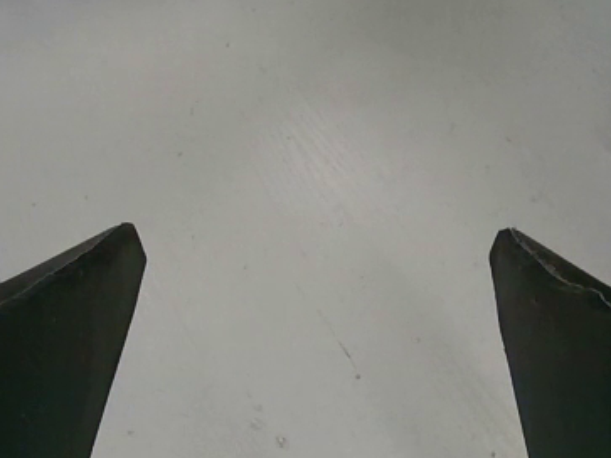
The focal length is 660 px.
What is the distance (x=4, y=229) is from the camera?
43.6 centimetres

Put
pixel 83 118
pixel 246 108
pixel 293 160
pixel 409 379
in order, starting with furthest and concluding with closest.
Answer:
pixel 83 118 > pixel 246 108 > pixel 293 160 > pixel 409 379

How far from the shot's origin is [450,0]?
1.387 ft

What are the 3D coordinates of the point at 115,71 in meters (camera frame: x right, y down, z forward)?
(-0.137, -0.114, 0.474)

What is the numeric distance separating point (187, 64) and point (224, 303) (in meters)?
0.18

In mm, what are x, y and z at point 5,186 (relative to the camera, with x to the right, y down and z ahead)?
(-201, -30, 453)

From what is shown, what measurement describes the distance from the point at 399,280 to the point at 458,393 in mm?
65

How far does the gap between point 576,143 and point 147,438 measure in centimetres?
27.8

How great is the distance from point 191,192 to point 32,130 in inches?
5.65

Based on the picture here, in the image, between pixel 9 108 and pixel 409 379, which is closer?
pixel 409 379

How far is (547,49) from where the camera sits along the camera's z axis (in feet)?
1.27

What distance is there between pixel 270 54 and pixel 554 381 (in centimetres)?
36.9

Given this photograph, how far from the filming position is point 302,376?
34.3cm

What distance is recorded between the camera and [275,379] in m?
0.35

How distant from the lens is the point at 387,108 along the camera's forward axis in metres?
0.40

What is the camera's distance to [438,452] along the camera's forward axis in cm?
31.0

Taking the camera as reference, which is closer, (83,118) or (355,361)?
(355,361)

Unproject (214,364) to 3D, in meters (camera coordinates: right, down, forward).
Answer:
(-0.047, 0.071, 0.358)

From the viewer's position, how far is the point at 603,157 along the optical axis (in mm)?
349

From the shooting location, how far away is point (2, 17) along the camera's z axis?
1.759ft

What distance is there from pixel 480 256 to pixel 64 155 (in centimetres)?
28.3

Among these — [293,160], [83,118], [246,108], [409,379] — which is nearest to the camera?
[409,379]

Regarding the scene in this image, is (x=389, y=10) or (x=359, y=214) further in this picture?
(x=389, y=10)
